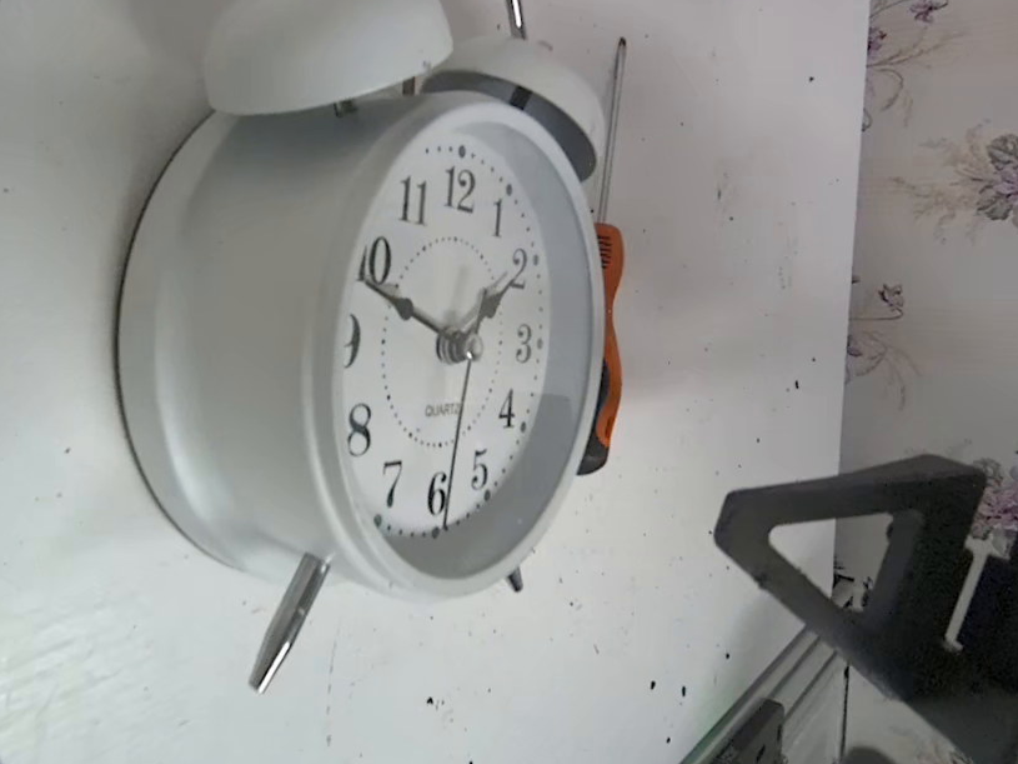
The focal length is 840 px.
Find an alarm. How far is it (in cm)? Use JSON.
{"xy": [329, 433], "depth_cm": 14.7}
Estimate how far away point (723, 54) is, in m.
0.413
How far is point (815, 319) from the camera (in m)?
0.575
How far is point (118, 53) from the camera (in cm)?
16.8
